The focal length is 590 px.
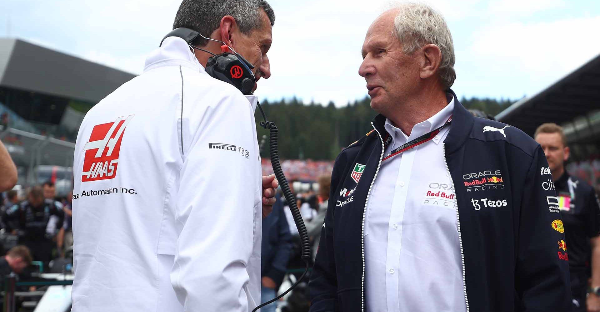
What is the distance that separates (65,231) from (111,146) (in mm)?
12875

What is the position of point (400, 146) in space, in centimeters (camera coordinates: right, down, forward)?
(44, -4, 259)

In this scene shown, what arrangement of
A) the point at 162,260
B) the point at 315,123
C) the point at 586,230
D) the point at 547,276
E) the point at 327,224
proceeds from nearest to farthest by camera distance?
the point at 162,260 < the point at 547,276 < the point at 327,224 < the point at 586,230 < the point at 315,123

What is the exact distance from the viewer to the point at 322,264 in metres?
2.71

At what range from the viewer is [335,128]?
138 ft

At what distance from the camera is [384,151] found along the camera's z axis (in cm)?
265

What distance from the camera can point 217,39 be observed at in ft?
7.89

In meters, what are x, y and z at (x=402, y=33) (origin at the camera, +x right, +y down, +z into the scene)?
(0.45, -0.53, 2.57)

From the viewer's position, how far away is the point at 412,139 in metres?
2.56

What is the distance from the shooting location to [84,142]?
2.10 meters

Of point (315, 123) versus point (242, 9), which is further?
point (315, 123)

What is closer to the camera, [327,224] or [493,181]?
[493,181]

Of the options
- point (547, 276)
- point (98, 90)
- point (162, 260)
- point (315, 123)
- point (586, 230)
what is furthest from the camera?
point (315, 123)

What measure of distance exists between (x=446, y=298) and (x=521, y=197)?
48cm

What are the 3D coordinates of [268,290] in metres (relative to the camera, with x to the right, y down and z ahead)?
(-0.36, 1.52, 6.72)

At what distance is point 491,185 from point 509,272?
33cm

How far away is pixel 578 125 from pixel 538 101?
1955 mm

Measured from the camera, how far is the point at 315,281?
2.69 metres

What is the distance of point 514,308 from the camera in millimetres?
2242

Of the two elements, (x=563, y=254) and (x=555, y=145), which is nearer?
(x=563, y=254)

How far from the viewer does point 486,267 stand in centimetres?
218

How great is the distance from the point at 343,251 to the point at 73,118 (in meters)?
32.6

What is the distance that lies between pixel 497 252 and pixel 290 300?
6479mm
